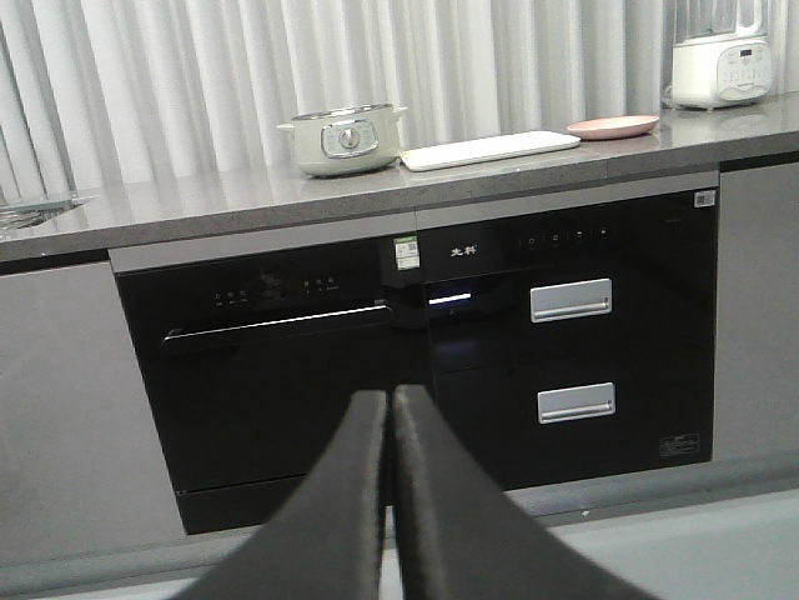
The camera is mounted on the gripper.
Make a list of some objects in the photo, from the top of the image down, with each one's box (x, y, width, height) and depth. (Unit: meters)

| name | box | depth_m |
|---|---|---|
| white blender | [670, 0, 103, 110] | 1.507 |
| silver cooking pot | [277, 104, 131, 72] | 1.308 |
| pink plate | [567, 115, 92, 25] | 1.305 |
| white cutting board | [401, 131, 180, 40] | 1.390 |
| black built-in oven | [418, 190, 299, 299] | 1.281 |
| black built-in oven | [117, 236, 314, 298] | 1.247 |

